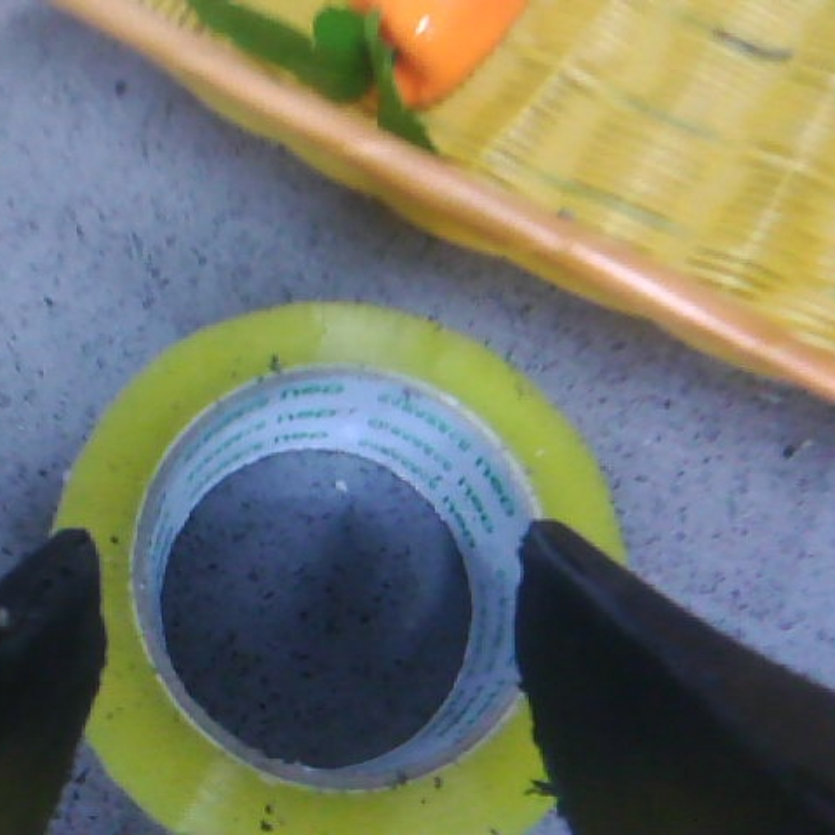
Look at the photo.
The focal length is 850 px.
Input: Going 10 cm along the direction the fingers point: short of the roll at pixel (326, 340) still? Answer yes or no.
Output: No.
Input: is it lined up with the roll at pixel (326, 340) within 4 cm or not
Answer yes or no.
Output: Yes.
